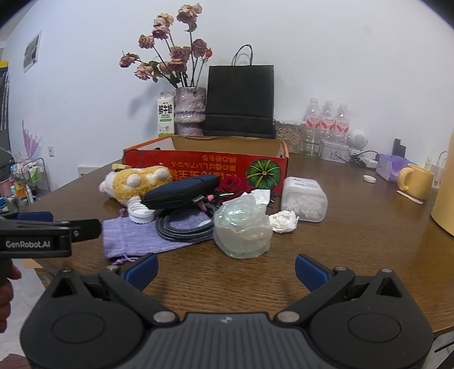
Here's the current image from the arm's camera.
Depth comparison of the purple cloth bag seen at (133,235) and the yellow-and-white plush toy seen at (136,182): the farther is the yellow-and-white plush toy.
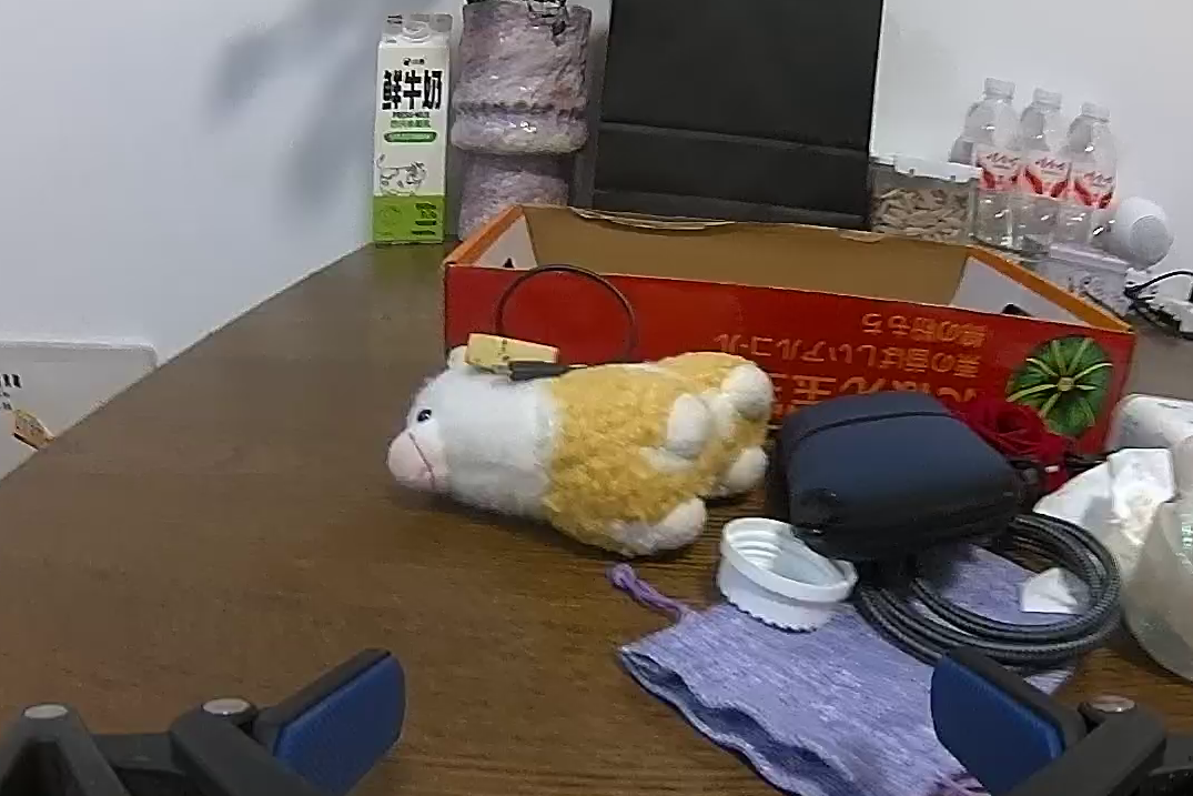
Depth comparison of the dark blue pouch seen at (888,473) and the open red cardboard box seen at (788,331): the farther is the open red cardboard box.
